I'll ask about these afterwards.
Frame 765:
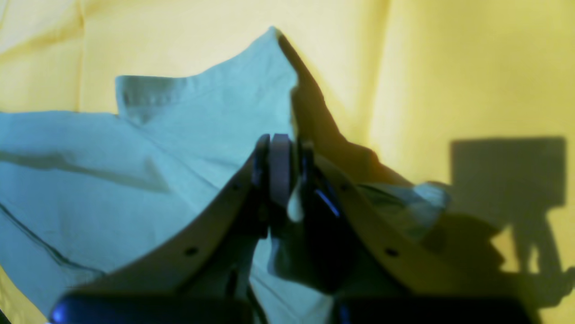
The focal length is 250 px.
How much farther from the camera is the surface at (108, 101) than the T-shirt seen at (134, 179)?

0.028 m

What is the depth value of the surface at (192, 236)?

0.062 m

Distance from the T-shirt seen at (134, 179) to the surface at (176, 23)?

0.121 m

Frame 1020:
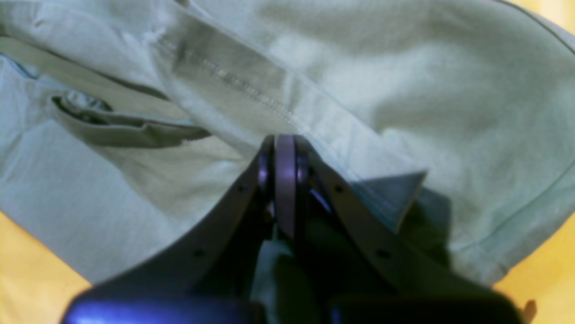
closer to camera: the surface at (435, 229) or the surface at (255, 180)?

the surface at (255, 180)

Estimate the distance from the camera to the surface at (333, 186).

0.085 m

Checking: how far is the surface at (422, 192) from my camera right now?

0.108 m

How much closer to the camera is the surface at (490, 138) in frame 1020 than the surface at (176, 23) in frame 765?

0.080 m

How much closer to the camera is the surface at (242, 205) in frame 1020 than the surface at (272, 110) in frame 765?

0.062 m

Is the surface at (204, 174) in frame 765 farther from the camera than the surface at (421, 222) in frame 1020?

yes

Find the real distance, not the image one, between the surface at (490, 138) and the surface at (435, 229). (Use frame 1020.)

0.046 m

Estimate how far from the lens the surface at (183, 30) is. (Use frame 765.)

0.183 m

